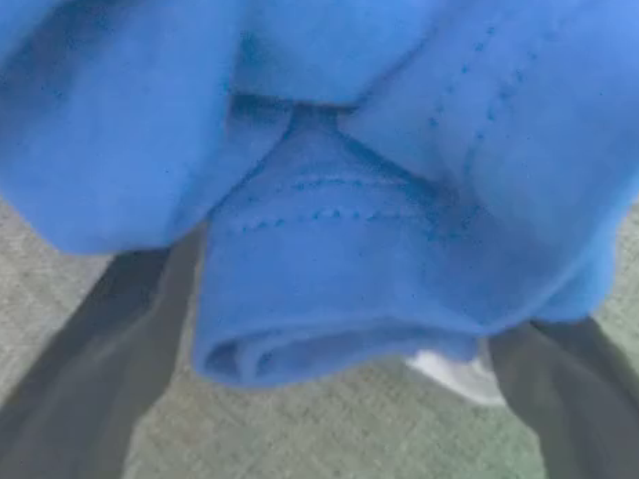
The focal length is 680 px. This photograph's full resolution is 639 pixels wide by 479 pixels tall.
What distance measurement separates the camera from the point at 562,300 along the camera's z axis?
3.24 inches

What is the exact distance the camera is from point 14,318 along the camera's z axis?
106 millimetres

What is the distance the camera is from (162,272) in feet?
0.290

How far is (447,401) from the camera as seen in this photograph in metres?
0.102

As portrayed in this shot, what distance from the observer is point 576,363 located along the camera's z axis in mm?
78

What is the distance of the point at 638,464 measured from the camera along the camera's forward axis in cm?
6.9

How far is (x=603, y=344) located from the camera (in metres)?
0.081

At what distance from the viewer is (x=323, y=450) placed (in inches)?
4.06
